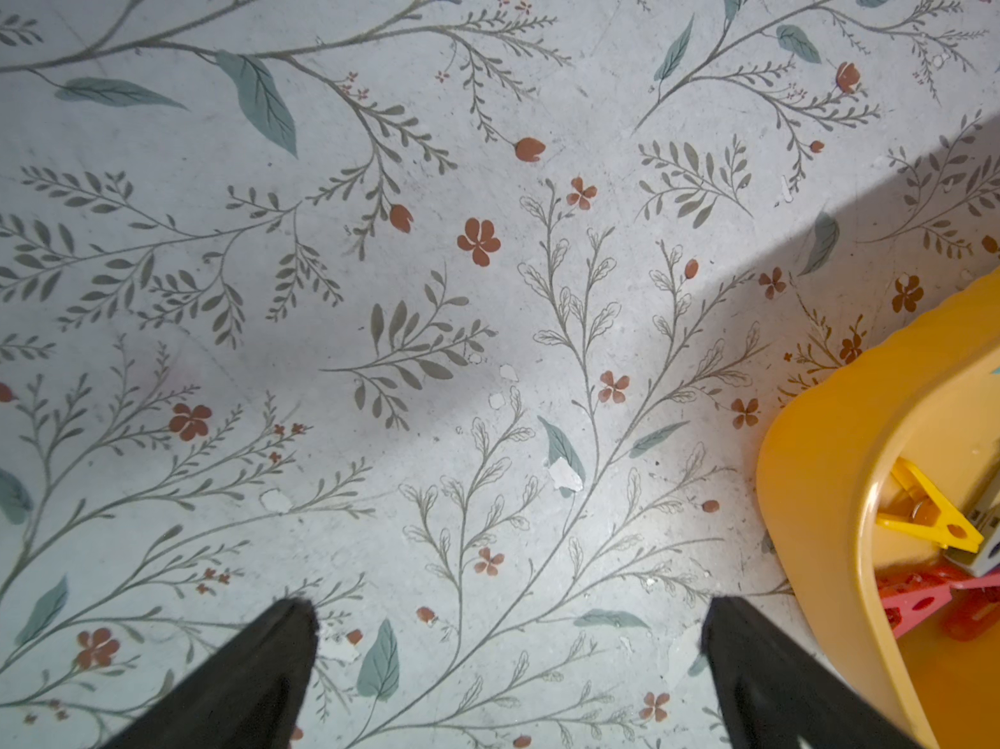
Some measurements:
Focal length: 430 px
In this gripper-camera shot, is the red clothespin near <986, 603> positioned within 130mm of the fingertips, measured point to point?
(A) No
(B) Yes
A

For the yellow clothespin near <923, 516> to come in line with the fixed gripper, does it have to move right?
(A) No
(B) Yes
A

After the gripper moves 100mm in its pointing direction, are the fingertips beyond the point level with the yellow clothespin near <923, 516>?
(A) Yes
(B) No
A

